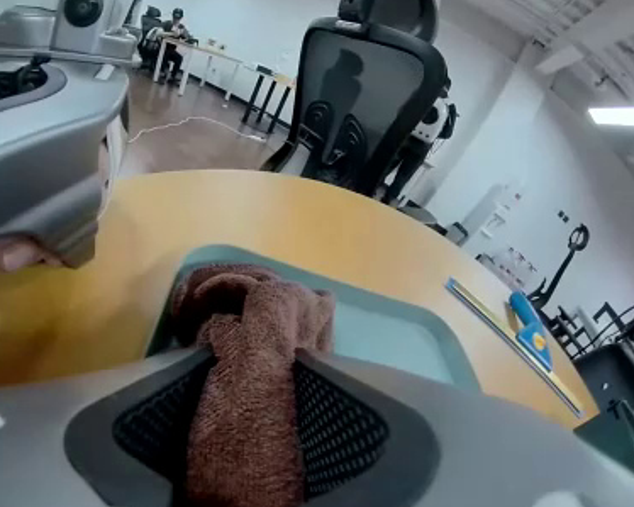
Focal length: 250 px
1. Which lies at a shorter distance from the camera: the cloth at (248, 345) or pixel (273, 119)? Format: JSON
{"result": "cloth at (248, 345)"}
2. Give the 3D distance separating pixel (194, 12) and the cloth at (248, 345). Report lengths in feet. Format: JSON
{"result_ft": 18.6}
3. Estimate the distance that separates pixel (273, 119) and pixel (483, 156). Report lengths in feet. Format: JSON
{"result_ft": 10.1}
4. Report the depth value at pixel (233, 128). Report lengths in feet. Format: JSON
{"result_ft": 9.4}
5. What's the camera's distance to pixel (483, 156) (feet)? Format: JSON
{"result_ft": 10.7}
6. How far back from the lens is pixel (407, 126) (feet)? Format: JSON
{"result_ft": 1.8}
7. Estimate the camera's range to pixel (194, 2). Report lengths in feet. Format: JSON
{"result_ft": 9.9}
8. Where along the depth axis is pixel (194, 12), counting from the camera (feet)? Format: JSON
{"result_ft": 10.1}
